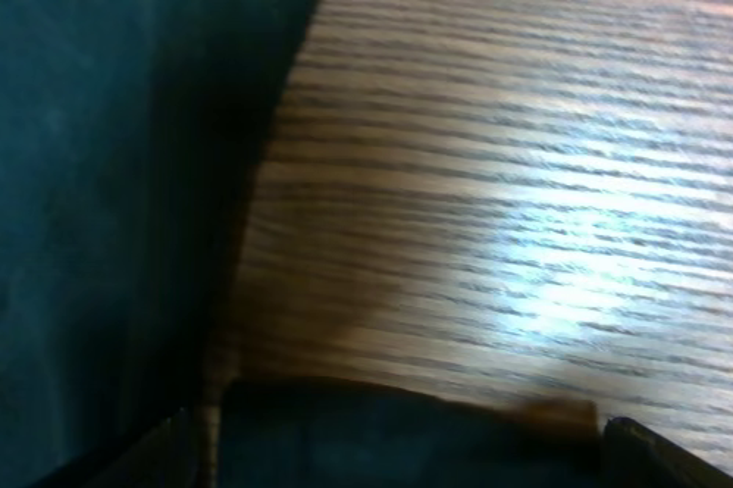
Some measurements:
Q: How does the arm need to move the fingertips, in the gripper frame, to reach the black fabric near 103,96 in cm? Number only. Use signs: + is right and up and forward.
A: (-5.6, 6.2, 2.4)
